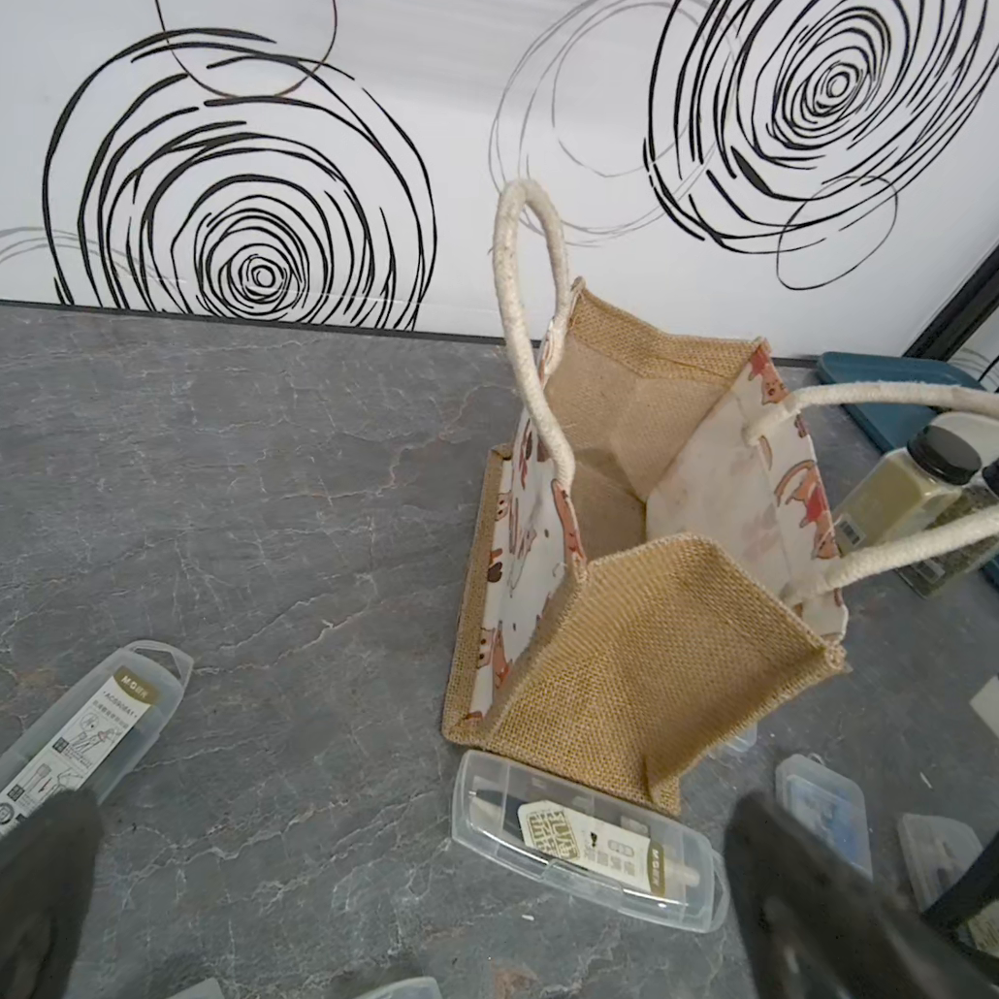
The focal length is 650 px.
Tell me how far the end effector's fingertips are from the canvas bag at pixel (645, 582). (in mm) Tell me briefly. Answer: The canvas bag at pixel (645, 582) is 215 mm away.
